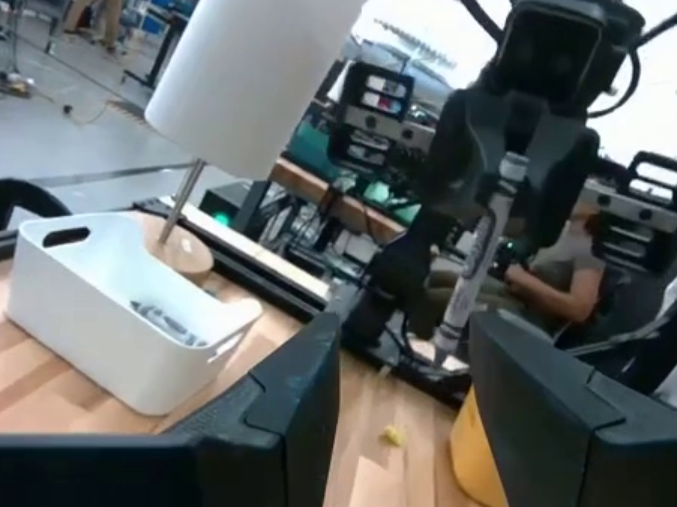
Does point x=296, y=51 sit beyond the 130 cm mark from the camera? No
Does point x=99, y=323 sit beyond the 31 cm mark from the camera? Yes
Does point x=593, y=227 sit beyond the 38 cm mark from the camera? No
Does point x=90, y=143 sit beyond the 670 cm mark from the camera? No
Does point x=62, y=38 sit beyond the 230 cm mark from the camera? Yes
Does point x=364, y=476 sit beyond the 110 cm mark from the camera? No
